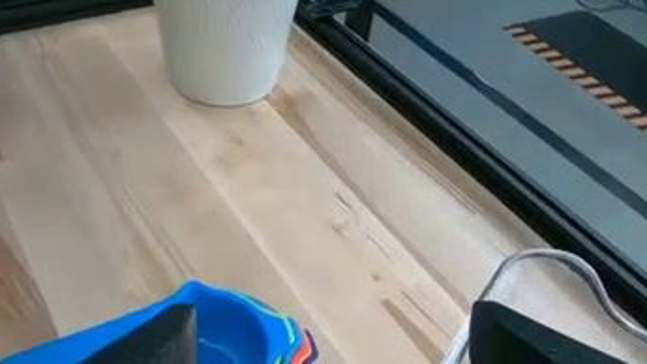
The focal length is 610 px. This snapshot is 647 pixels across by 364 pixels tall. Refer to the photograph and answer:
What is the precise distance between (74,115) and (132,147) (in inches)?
2.42

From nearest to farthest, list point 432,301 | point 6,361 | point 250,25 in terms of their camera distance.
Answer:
point 6,361
point 432,301
point 250,25

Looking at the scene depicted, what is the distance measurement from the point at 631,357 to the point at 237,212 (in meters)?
0.266

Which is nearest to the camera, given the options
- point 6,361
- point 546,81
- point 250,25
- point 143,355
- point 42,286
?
point 143,355

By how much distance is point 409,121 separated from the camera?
0.528 m

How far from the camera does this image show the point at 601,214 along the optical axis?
1828 millimetres

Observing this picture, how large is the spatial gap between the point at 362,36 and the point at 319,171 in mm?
241

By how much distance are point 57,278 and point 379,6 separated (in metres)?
2.417

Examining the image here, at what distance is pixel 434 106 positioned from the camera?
516 mm

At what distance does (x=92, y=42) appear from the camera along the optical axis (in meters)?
0.551

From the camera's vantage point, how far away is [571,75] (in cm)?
238.8

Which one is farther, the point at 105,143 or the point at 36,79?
the point at 36,79

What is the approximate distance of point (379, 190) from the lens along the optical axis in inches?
18.09

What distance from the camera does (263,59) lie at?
48.7cm

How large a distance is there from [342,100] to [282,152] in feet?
0.303

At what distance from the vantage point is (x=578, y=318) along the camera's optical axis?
1.299 feet

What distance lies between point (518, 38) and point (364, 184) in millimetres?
2295

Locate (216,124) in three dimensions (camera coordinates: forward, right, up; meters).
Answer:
(0.489, -0.086, 0.045)

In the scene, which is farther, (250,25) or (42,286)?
(250,25)

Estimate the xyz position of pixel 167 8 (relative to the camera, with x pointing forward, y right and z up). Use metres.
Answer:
(0.455, -0.117, 0.129)

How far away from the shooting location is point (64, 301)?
0.347 m

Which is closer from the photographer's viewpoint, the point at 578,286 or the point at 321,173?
the point at 578,286

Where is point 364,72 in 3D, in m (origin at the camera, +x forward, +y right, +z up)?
(0.562, 0.036, 0.098)
